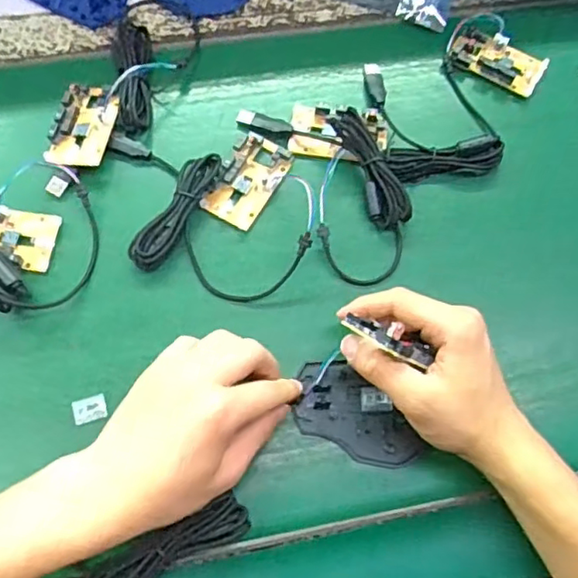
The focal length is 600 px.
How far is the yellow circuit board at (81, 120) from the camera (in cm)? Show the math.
Edges: (98, 87), (68, 166)
True span ~ 6.7 cm
Apparent span = sqrt((98 - 68)**2 + (166 - 87)**2) = 85 px
Depth = focal length * true span / apparent span = 600 * 6.7 / 85 = 47.3 cm
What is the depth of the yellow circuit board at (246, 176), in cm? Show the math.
Edges: (272, 142), (223, 221)
True span ~ 7.3 cm
Apparent span = sqrt((272 - 223)**2 + (221 - 142)**2) = 93 px
Depth = focal length * true span / apparent span = 600 * 7.3 / 93 = 47.1 cm
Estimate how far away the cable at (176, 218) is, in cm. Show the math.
Edges: (215, 153), (137, 267)
True span ~ 10.4 cm
Apparent span = sqrt((215 - 137)**2 + (267 - 153)**2) = 138 px
Depth = focal length * true span / apparent span = 600 * 10.4 / 138 = 45.2 cm
